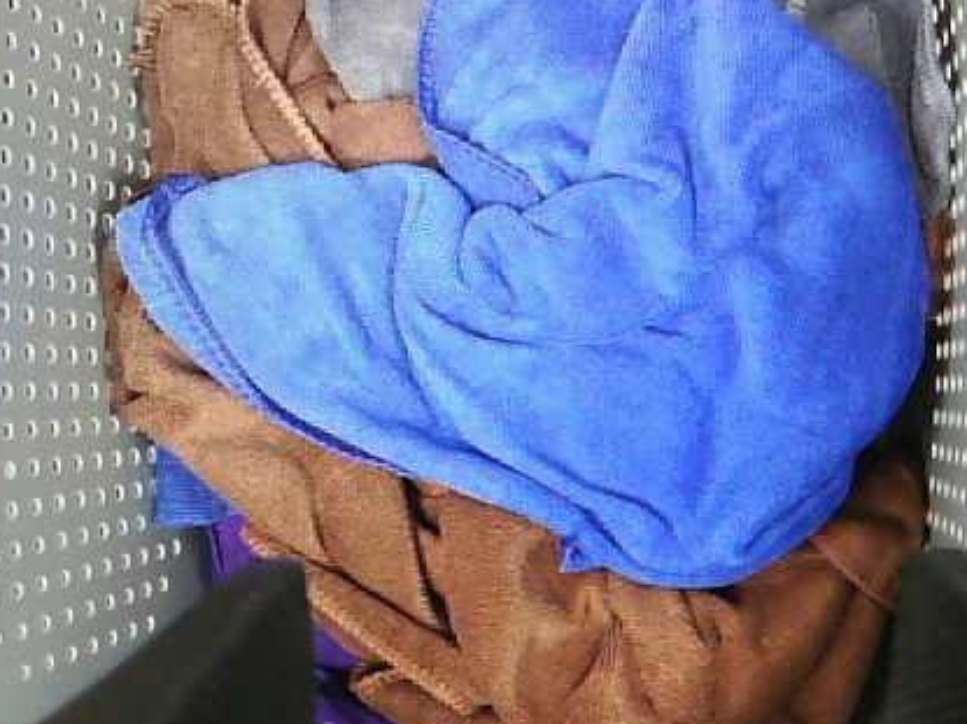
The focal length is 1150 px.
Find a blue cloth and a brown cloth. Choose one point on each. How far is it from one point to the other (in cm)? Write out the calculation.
Blue cloth: pixel (637, 329), depth ≈ 33.8 cm
Brown cloth: pixel (553, 676), depth ≈ 32.7 cm
Gap across the image ≈ 10.1 cm
Depth gap = 33.8 - 32.7 = 1.1 cm
Straight-line distance = √(gap across the image² + depth gap²) = √(10.1² + 1.1²) = 10.2 cm
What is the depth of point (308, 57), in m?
0.348
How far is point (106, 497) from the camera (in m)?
0.338
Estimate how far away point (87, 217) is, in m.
0.339
